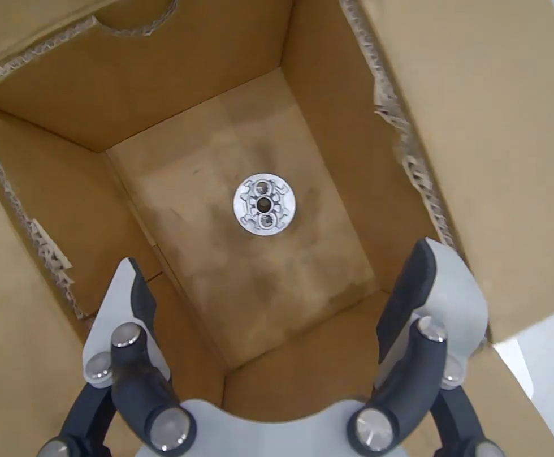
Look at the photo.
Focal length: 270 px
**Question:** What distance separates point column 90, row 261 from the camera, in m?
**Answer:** Roughly 0.200 metres from the viewpoint.

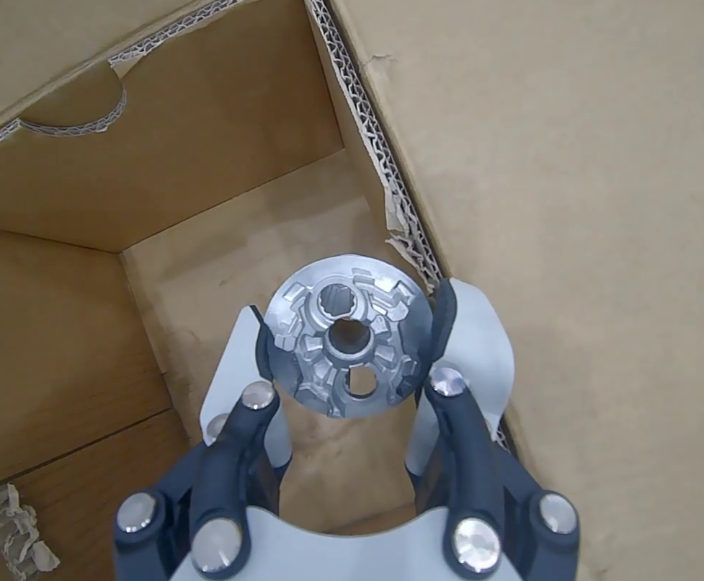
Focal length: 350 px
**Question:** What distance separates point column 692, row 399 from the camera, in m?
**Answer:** Roughly 0.106 metres from the viewpoint.

